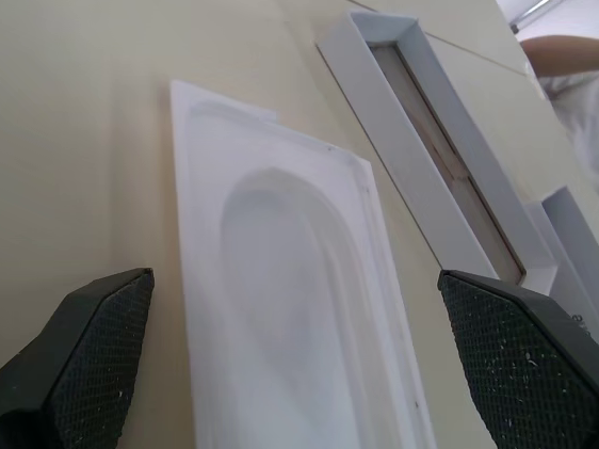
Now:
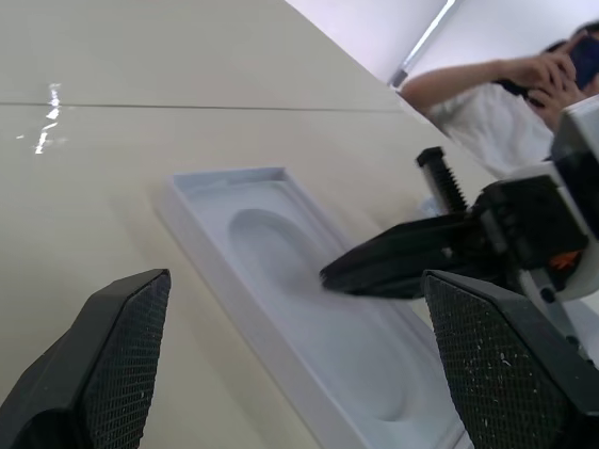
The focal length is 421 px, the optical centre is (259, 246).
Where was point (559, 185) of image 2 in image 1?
out of view
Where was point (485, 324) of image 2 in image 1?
on the gripper
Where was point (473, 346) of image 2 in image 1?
on the gripper
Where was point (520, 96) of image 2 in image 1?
out of view
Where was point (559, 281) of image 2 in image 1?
out of view
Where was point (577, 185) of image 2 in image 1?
out of view
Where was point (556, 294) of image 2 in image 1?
out of view
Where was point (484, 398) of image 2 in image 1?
on the gripper
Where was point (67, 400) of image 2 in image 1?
on the gripper
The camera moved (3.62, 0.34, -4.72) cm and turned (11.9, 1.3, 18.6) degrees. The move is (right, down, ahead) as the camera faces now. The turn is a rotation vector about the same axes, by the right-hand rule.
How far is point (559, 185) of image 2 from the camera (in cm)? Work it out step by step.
In image 1: out of view, so can't triangulate
Estimated depth ≈ 17.9 cm
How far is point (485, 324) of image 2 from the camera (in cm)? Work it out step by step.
In image 1: it moves with the camera, so can't triangulate
Estimated depth ≈ 7.6 cm
